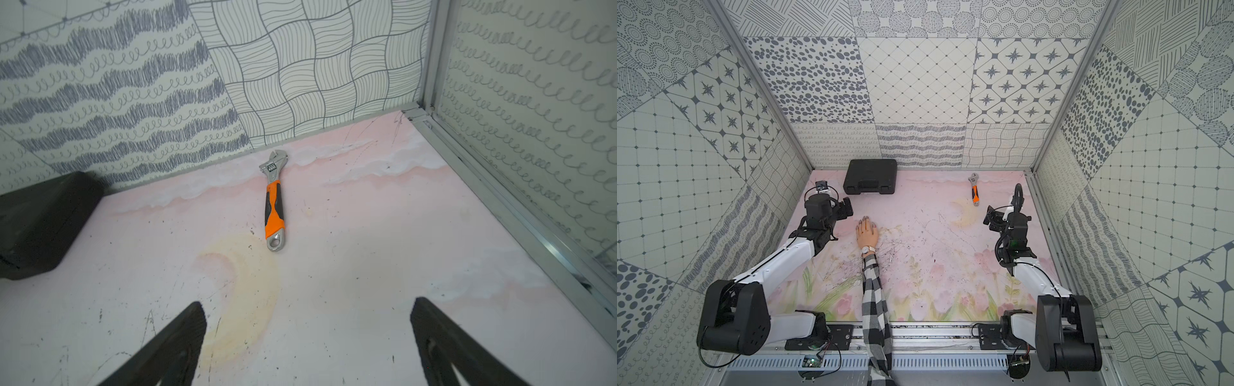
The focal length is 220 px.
Question: How far is it from the fingertips to the wrench at (275,200)?
Answer: Around 9.7 inches.

